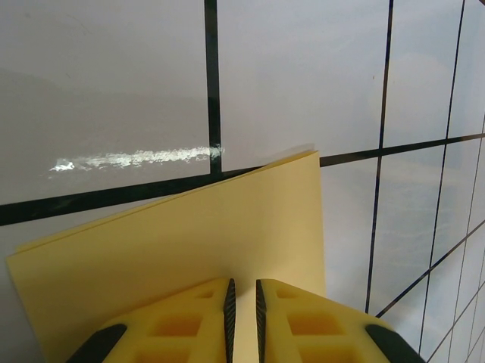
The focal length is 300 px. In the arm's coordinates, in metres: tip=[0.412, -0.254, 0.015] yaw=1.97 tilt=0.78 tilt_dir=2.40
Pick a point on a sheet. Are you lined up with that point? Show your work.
Sheet: pixel (190, 235)
Where the gripper would land if lowered straight down: (237, 287)
Gap right in the image ≈ -0.017 m
Gap up in the image ≈ 0.021 m
Image right, in the arm's axes = (cos(yaw), sin(yaw)) = (cos(1.97), sin(1.97)) = (-0.389, 0.921)
Image up, in the arm's axes = (-sin(yaw), cos(yaw)) = (-0.921, -0.389)
Move = gap right × image right + gap up × image up = -0.017 × (-0.389, 0.921) + 0.021 × (-0.921, -0.389) = (-0.013, -0.024) m
Goal = tip + move = (0.412, -0.254) + (-0.013, -0.024) = (0.399, -0.278) m
Distance to move = √((-0.013)² + (-0.024)²) = 0.027 m
Lined up (within 0.02 m)? 0.027 ≥ 0.02, so no
